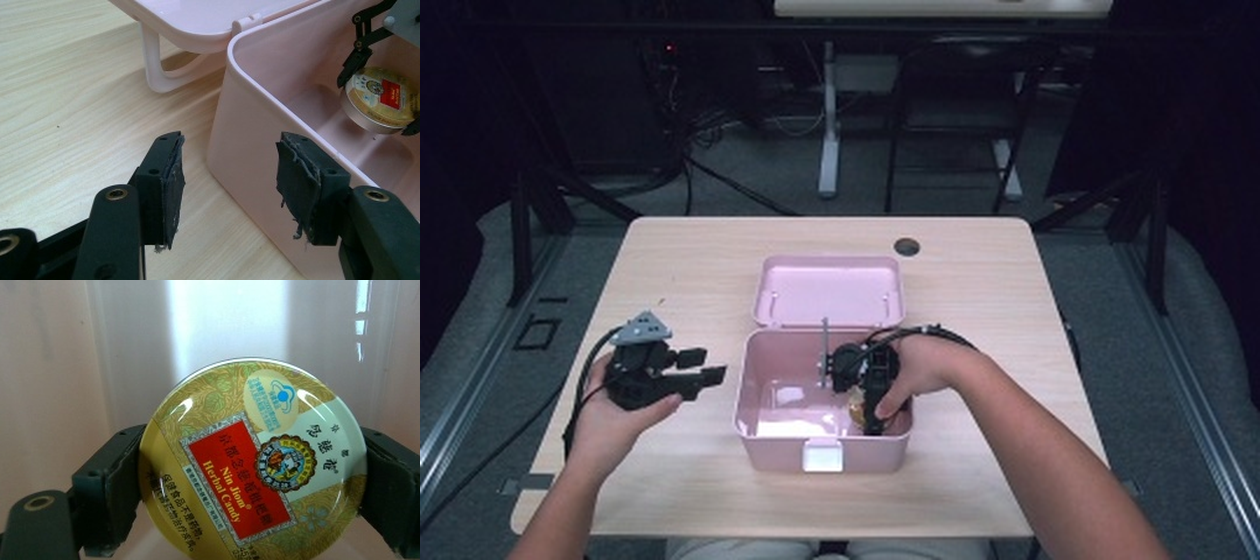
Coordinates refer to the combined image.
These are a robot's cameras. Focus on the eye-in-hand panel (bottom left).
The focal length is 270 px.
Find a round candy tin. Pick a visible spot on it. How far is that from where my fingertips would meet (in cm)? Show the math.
Where the fingertips would meet: at (242, 439), depth ≈ 11.2 cm
Round candy tin: at (251, 466), depth ≈ 7.1 cm
Forward = object depth - fingertip depth = 7.1 - 11.2 = -4.1 cm
Right of the fingertips ≈ -0.1 cm
Down from the fingertips ≈ 0.5 cm
Straight-line distance = √(forward² + right² + down²) = √((-4.1)² + (-0.1)² + 0.5²) = 4.1 cm
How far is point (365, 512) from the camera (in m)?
0.077
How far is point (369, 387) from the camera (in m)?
0.132
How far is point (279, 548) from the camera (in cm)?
7.6
